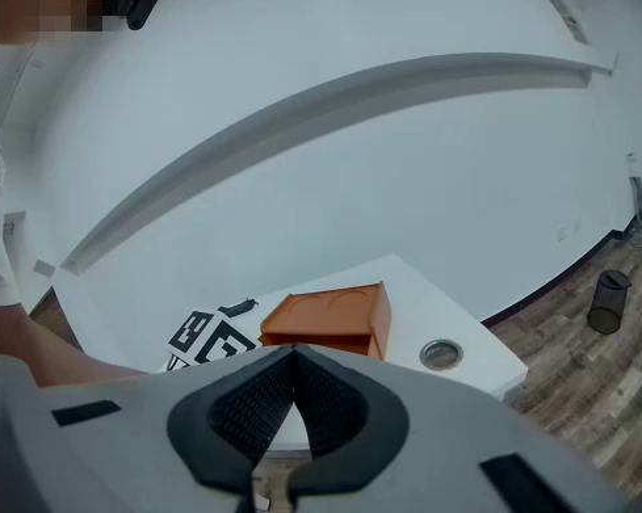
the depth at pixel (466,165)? Pixel (466,165) sits 82.5 cm from the camera.
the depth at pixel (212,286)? Pixel (212,286) sits 102.2 cm from the camera.
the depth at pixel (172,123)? Pixel (172,123) sits 65.4 cm from the camera.
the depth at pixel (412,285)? Pixel (412,285) sits 51.2 cm from the camera.
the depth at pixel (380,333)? Pixel (380,333) sits 32.6 cm from the camera.
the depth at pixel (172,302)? Pixel (172,302) sits 106.6 cm from the camera.
